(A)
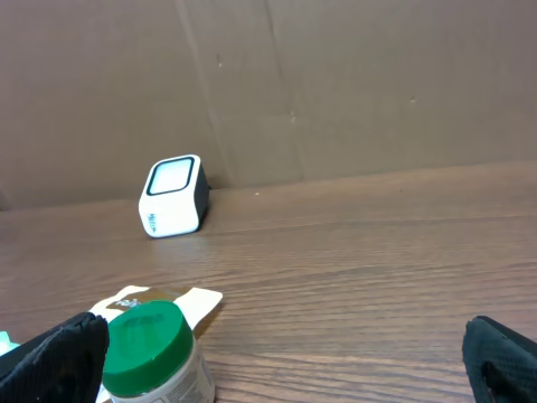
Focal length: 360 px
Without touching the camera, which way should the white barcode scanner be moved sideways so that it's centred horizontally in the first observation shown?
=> Right
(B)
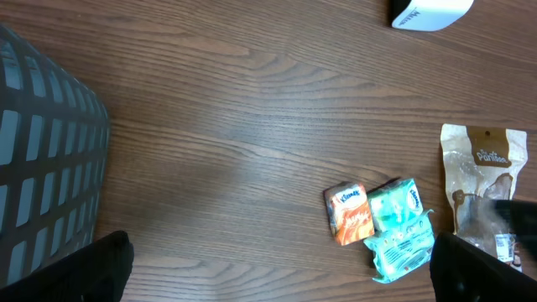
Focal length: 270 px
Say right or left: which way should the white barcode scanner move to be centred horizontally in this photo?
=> Left
